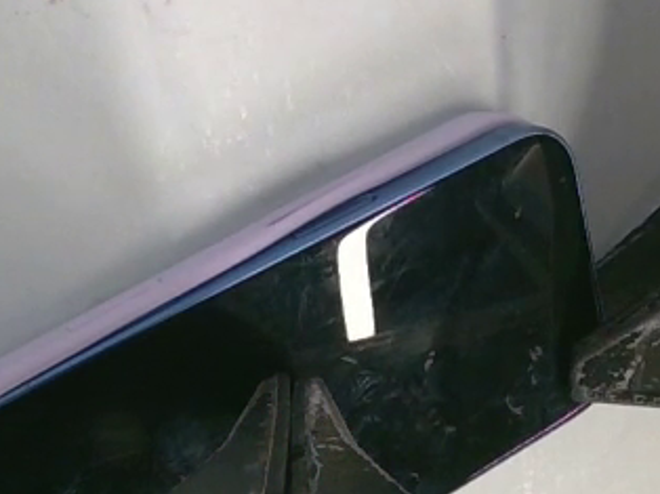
1. Give me the range from the camera to the spot at pixel (310,453). (in centimeters)
10.3 cm.
2. Given 7 cm, is the spot at pixel (137,167) nearer the camera than that?
No.
3. What is the direct line distance between the spot at pixel (551,373) and the spot at pixel (352,448), in centimeters?
8.2 cm.
4. Let me know the depth of the spot at pixel (473,165). (in centimeters)
15.1 cm.
5. please estimate depth for the spot at pixel (465,381)
(in centimeters)
16.4 cm.
6. camera distance: the spot at pixel (352,448) less than the spot at pixel (551,373)?
Yes.
7. What's the 3D distance the spot at pixel (137,167) to the spot at pixel (473,322), in centimeters?
7.1 cm.
